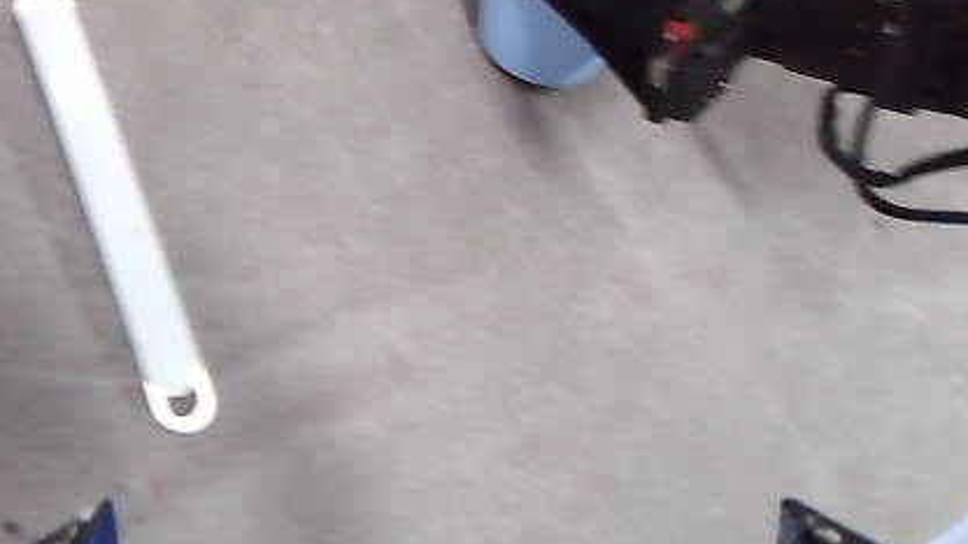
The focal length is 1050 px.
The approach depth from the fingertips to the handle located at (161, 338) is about 20.9 centimetres.
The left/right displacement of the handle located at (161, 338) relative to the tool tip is 9.3 centimetres to the left.
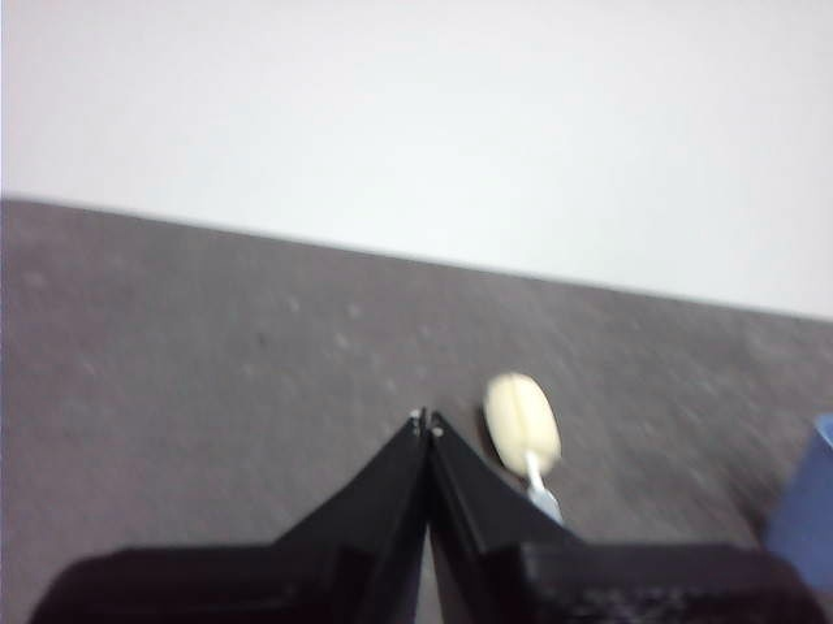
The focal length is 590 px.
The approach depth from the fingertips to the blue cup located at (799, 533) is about 22.4 centimetres.
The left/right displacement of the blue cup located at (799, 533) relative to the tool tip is 26.5 centimetres to the right.
